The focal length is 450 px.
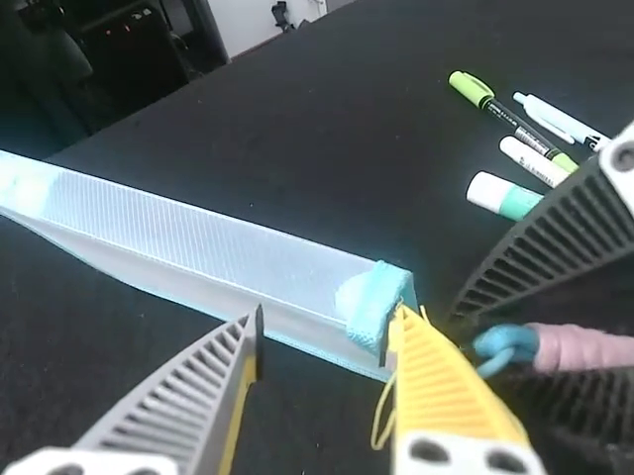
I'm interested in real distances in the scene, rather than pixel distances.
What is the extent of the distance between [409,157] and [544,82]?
0.118m

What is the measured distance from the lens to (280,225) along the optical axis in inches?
12.58

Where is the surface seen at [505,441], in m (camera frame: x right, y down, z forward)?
(0.035, 0.037, 0.079)

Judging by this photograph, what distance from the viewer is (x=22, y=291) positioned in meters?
0.348

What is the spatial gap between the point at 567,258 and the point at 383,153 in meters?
0.232

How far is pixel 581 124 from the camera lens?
0.295 meters

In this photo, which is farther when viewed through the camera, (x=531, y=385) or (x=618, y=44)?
(x=618, y=44)

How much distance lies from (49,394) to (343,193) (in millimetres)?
234

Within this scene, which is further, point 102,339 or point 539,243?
point 102,339

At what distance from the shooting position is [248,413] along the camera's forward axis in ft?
0.804

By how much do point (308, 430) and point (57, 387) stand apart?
6.67 inches

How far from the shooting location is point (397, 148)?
335 millimetres

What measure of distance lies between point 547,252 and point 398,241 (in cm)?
16.8

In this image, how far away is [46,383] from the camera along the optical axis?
0.960ft

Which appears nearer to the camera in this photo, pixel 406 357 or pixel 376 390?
pixel 406 357

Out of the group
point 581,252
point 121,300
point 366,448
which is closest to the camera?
point 581,252

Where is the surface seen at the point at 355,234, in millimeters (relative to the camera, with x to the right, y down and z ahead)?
(33, 1, 299)

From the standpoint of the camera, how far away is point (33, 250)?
0.372 meters

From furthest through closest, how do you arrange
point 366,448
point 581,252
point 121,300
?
point 121,300 > point 366,448 > point 581,252

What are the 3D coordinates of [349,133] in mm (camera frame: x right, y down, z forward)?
(34, -79, 359)

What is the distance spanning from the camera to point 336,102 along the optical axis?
0.387m

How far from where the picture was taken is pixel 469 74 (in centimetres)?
36.4

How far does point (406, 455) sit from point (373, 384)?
0.553 ft
